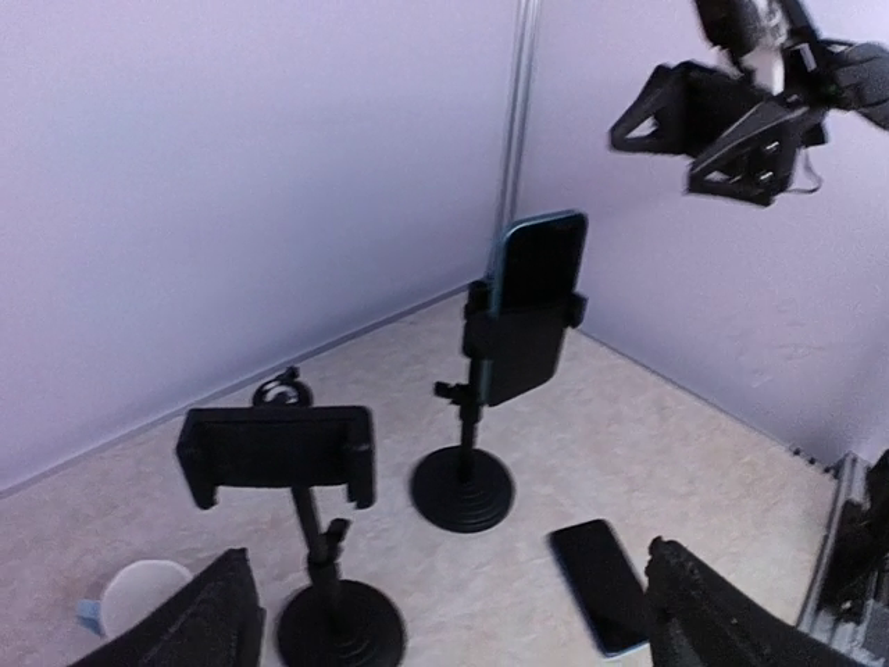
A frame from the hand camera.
Should the jaws be shifted right to match up with the phone stand near (285, 443)? no
How far must you still advance to be level with the phone stand near (285, 443)? 7.4 centimetres
